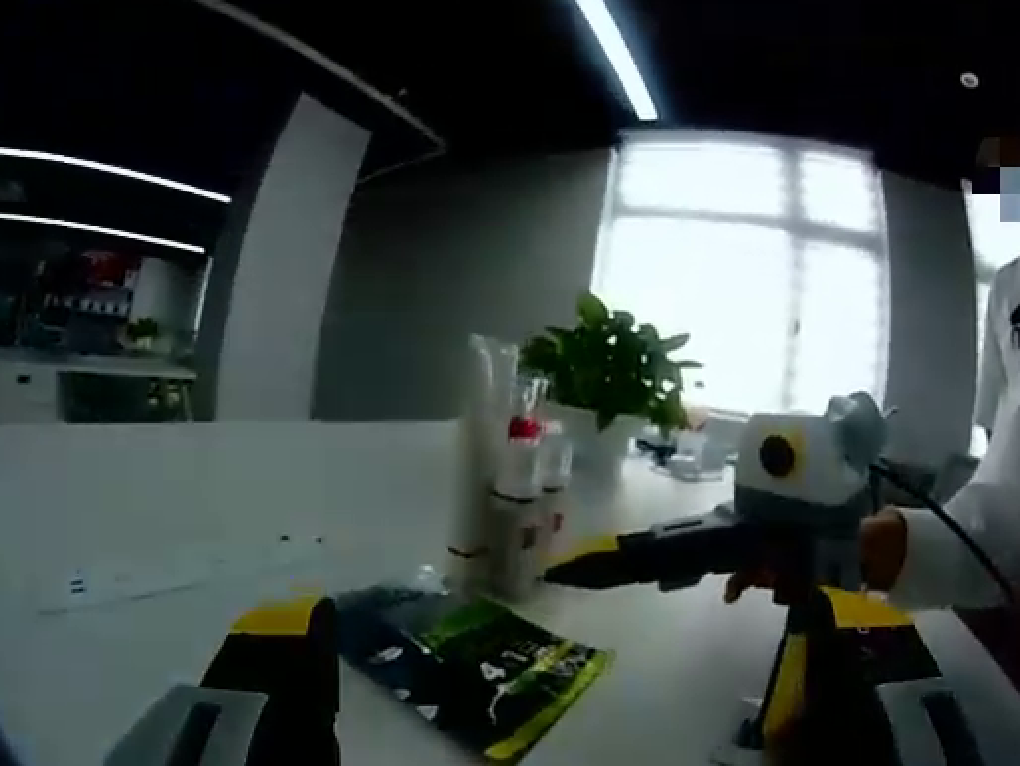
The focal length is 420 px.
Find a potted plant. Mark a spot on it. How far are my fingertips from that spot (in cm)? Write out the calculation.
Where the fingertips would meet: at (554, 572), depth ≈ 12.4 cm
Potted plant: at (612, 370), depth ≈ 83.9 cm
Forward = object depth - fingertip depth = 83.9 - 12.4 = 71.5 cm
Right of the fingertips ≈ 10.2 cm
Down from the fingertips ≈ -13.1 cm
Total distance = sqrt(forward^2 + right^2 + down^2) = sqrt(71.5^2 + 10.2^2 + (-13.1)^2) = 73.4 cm
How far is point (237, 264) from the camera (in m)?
1.73
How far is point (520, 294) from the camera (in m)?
2.53
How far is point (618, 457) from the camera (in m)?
0.88
